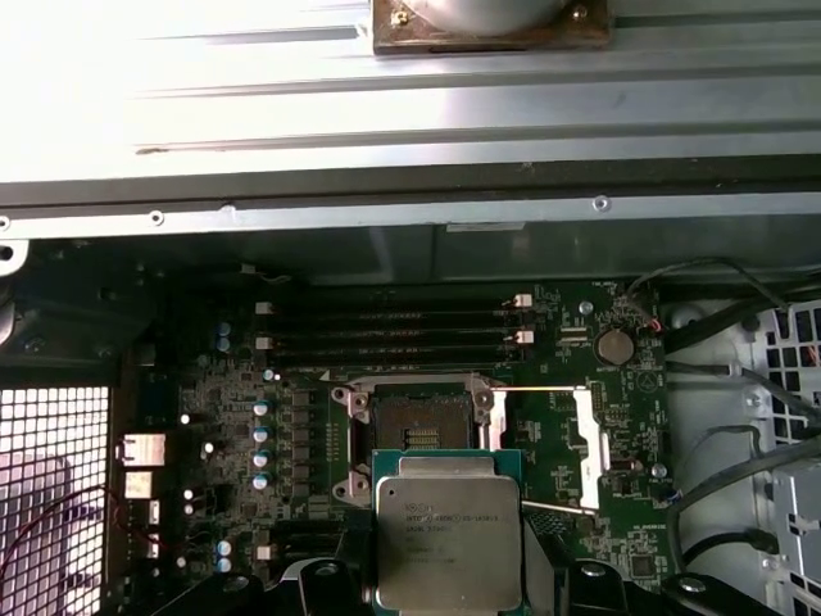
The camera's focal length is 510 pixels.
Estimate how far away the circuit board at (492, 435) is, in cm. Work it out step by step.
Actual size ≈ 28.0 cm
Edge pixels: (181, 438), (667, 434)
Size in the image = √((667 − 181)² + (438 − 434)²) = 486 px
Distance from the camera = focal length × actual size ÷ size in the image = 510 × 28.0 ÷ 486 = 29.4 cm
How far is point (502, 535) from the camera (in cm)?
14.1
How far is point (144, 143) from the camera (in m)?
0.339
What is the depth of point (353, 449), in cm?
29.0
